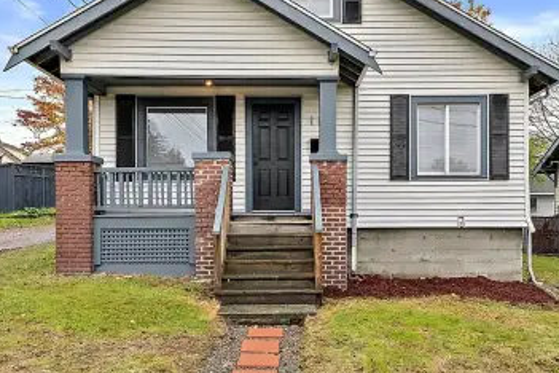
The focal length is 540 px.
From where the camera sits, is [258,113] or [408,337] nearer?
[408,337]

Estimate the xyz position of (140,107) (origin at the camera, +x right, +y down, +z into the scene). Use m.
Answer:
(-2.48, -1.40, 9.76)

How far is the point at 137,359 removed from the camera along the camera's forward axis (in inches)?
181

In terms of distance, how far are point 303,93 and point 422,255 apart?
3.64 meters

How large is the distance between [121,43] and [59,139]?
30671mm

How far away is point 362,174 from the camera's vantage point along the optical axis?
31.7ft

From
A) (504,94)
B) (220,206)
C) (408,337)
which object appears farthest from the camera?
(504,94)

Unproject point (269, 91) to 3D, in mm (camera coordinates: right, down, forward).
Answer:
(-163, -1676, 9654)

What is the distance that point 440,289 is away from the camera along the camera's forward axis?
826 centimetres

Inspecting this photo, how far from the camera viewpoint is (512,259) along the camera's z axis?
9550mm

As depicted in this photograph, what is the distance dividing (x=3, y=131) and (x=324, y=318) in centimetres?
5015

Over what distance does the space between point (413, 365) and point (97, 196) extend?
5696 millimetres

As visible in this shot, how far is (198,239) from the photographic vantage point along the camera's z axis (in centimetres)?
770

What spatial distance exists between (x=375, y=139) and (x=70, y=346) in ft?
21.2

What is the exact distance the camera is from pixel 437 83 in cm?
970

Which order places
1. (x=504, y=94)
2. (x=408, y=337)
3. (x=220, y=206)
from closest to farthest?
(x=408, y=337)
(x=220, y=206)
(x=504, y=94)

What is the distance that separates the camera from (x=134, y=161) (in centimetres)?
968

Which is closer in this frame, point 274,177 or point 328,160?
point 328,160

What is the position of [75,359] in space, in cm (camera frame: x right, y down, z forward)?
(-174, 148, 455)

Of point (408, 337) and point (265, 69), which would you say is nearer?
point (408, 337)

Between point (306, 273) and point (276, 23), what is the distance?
12.4 ft

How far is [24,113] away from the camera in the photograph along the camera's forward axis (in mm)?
37620

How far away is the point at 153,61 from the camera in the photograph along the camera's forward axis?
8.17 m
